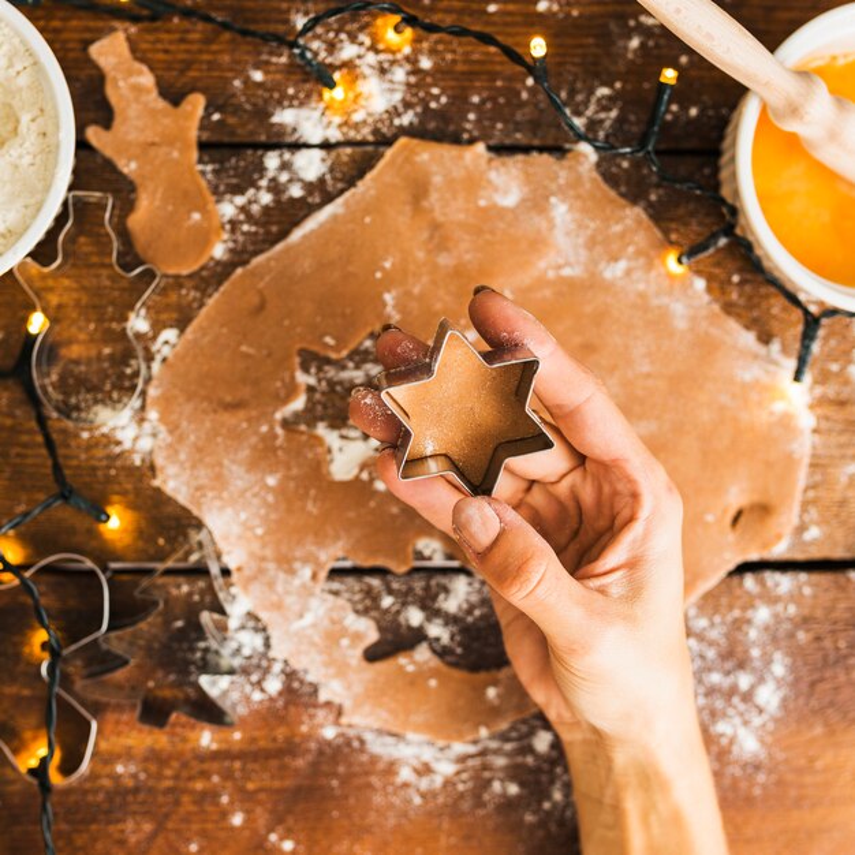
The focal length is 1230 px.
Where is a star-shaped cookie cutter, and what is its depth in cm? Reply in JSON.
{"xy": [443, 458], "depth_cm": 47.0}
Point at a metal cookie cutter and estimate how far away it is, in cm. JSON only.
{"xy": [465, 411], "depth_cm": 46.7}
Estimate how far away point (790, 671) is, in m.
0.562
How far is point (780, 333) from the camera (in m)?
0.557
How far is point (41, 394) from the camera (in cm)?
54.2
